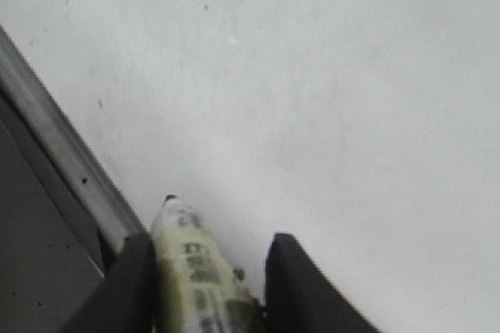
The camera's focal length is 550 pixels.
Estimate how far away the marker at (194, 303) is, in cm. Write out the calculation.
Real size ≈ 1.6 cm
Edges: (160, 308), (252, 297)
Size in pixels = √((252 − 160)² + (308 − 297)²) = 93 px
Distance = focal length × real size / size in pixels = 550 × 1.6 / 93 = 9.5 cm
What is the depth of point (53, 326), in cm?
106.6
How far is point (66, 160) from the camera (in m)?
0.29
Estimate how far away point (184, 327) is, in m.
0.09
